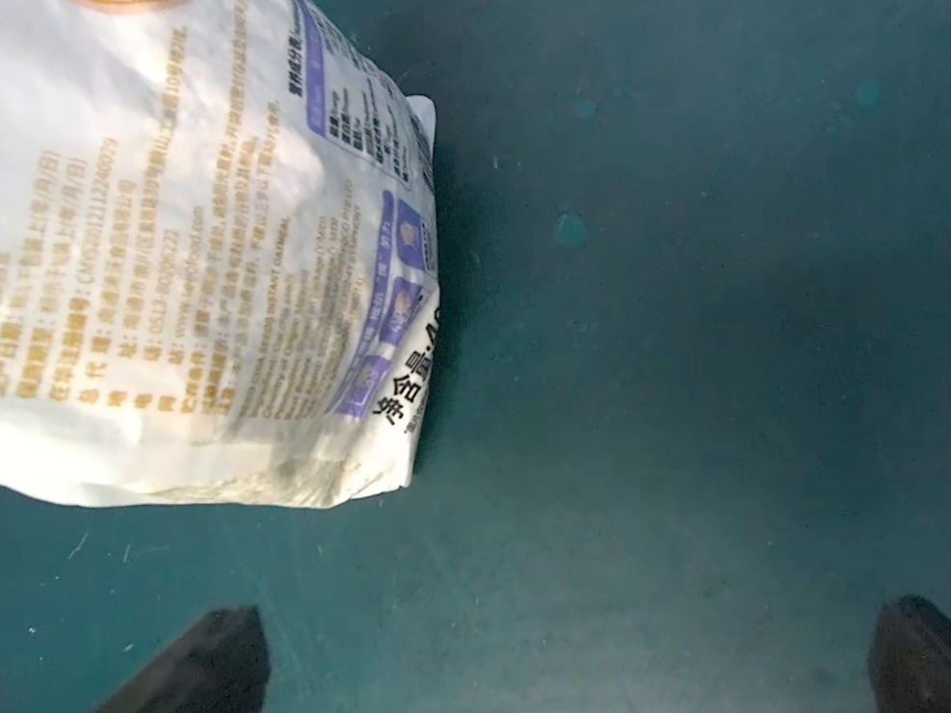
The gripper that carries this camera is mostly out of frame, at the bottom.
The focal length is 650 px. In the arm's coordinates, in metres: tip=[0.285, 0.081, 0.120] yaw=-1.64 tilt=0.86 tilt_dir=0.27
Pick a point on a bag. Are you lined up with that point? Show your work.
Bag: pixel (30, 229)
Going straight down, the gripper lands at: (683, 596)
Offset right in the picture ≈ -0.096 m
Offset up in the picture ≈ 0.068 m
Picture right, in the arm's axes = (cos(yaw), sin(yaw)) = (cos(-1.64), sin(-1.64)) = (-0.069, -0.998)
Picture up, in the arm's axes = (-sin(yaw), cos(yaw)) = (0.998, -0.069)
Move = offset right × picture right + offset up × picture up = -0.096 × (-0.069, -0.998) + 0.068 × (0.998, -0.069) = (0.074, 0.091) m
Goal = tip + move = (0.285, 0.081) + (0.074, 0.091) = (0.359, 0.172) m
Distance to move = √(0.074² + 0.091²) = 0.117 m
Lined up (within 0.02 m)? 0.117 ≥ 0.02, so no
